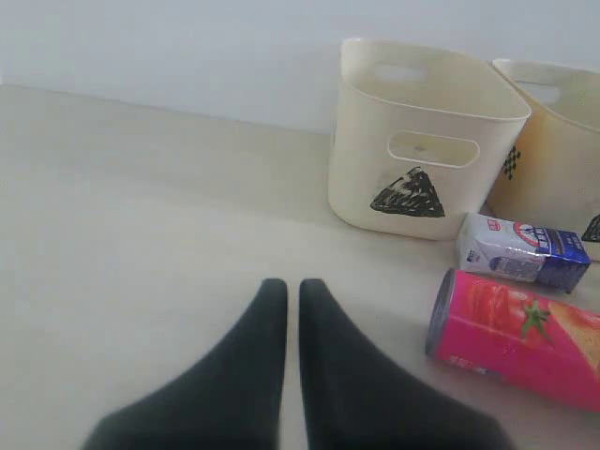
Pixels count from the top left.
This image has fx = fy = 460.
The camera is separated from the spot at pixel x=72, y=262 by 378 millimetres.
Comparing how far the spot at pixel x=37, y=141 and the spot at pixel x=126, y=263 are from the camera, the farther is the spot at pixel x=37, y=141.
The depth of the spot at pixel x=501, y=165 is 435 millimetres.
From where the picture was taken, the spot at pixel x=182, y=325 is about 337 millimetres away.
